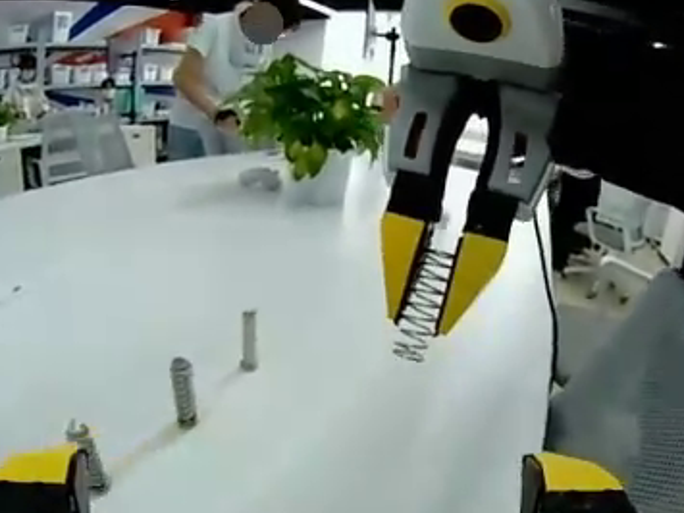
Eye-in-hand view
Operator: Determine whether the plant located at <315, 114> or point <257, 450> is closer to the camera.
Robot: Point <257, 450>
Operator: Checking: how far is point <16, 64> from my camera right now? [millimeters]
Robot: 3443 mm
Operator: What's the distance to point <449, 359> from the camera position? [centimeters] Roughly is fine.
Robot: 40 cm
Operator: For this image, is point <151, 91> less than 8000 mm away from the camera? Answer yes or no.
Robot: Yes
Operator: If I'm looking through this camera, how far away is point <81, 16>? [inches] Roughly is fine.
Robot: 157 in
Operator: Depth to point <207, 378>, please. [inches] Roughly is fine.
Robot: 13 in
